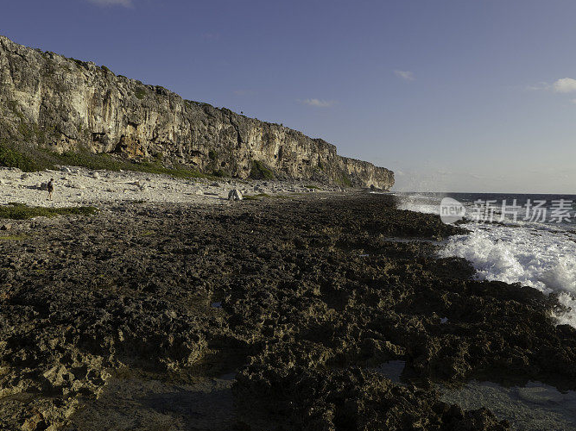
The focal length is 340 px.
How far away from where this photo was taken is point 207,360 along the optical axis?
505 cm

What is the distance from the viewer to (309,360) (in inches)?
199

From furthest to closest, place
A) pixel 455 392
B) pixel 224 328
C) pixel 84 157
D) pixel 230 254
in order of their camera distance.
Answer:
pixel 84 157, pixel 230 254, pixel 224 328, pixel 455 392

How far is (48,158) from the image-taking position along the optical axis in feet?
124

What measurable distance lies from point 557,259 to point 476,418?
11.1 meters

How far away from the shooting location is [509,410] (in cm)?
436

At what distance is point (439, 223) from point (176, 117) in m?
63.9

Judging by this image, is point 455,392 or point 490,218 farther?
point 490,218

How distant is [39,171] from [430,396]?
34909mm

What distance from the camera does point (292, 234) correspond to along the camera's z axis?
15.3 metres

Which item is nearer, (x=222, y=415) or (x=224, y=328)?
(x=222, y=415)

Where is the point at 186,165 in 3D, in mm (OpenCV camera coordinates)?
(-21961, -10799, 73838)

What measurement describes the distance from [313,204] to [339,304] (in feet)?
89.2

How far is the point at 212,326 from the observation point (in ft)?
19.1

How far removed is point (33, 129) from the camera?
140ft

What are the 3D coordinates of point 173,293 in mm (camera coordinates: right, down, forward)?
(-2442, 1659, 7258)

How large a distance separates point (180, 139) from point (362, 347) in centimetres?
7442

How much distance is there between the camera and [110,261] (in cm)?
871

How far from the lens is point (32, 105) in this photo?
142 feet

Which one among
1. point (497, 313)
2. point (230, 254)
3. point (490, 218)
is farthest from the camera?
point (490, 218)

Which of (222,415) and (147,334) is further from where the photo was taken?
(147,334)

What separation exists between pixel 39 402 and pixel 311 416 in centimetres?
306

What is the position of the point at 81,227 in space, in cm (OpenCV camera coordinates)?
(-778, 47, 1281)
